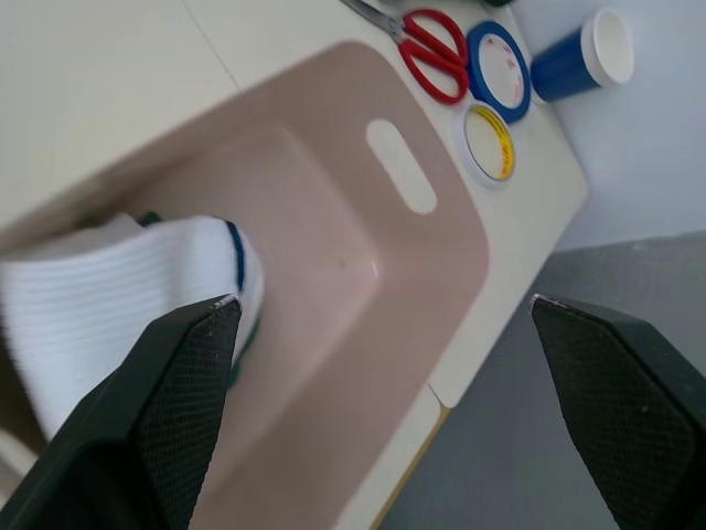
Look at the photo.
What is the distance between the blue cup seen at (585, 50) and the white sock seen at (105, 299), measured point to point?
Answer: 49.1 centimeters
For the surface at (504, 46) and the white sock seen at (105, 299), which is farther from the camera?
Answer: The surface at (504, 46)
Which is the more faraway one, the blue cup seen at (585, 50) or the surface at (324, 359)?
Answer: The blue cup seen at (585, 50)
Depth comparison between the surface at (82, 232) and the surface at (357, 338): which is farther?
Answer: The surface at (357, 338)
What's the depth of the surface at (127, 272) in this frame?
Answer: 15.8 centimeters
